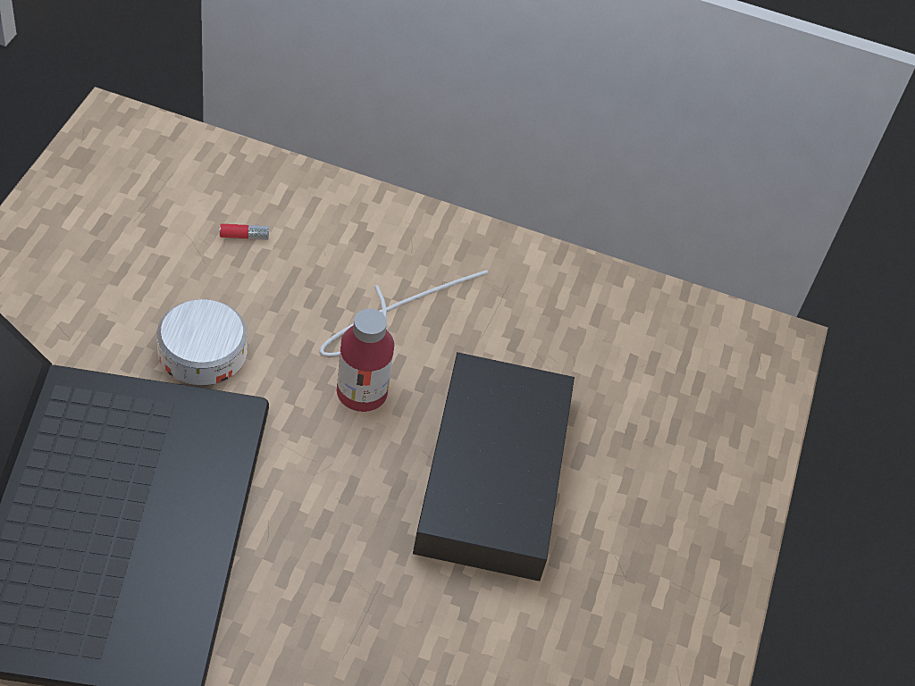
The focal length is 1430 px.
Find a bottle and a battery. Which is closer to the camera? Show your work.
Bottle: at (365, 362), depth ≈ 130.9 cm
Battery: at (244, 231), depth ≈ 147.7 cm
Comparison: 130.9 < 147.7
Closer to the camera: bottle
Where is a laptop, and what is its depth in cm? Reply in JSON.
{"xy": [116, 521], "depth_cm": 124.3}
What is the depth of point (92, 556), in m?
1.219
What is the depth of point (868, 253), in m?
2.888
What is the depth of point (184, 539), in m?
1.241
